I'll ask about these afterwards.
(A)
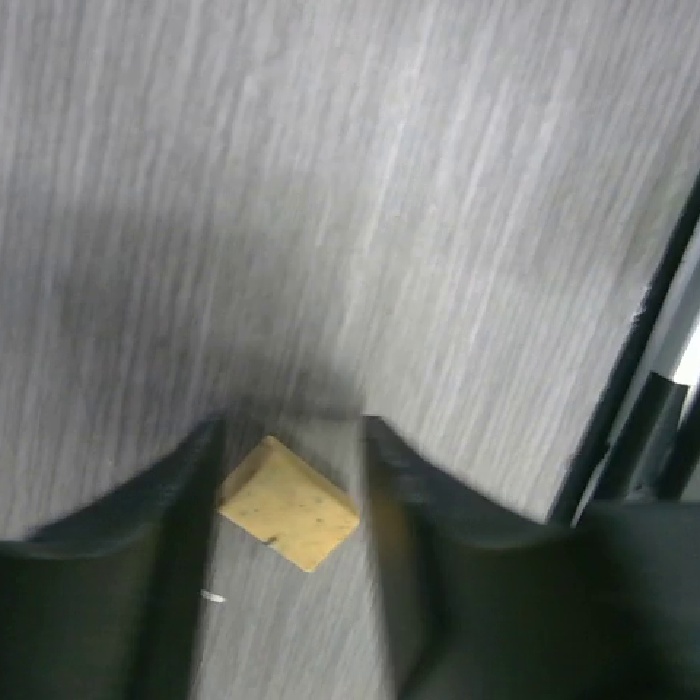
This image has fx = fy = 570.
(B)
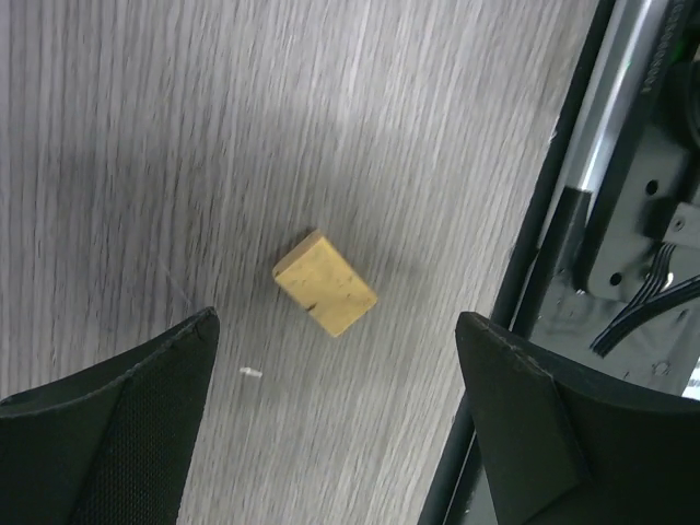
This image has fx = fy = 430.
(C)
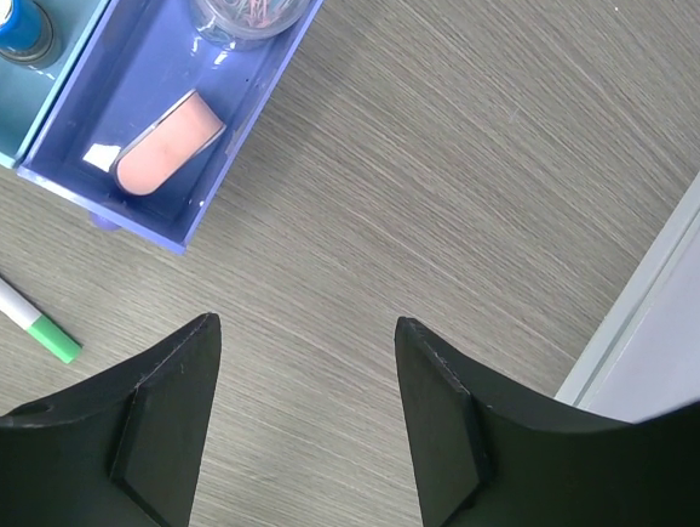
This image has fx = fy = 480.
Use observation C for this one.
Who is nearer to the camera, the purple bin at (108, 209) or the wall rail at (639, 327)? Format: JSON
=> {"estimate": "purple bin"}
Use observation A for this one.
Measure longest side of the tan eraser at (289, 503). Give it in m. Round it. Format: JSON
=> {"estimate_m": 0.03}
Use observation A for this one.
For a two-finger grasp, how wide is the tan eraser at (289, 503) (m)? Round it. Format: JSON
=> {"estimate_m": 0.02}
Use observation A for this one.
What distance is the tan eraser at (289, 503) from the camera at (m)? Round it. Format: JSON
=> {"estimate_m": 0.14}
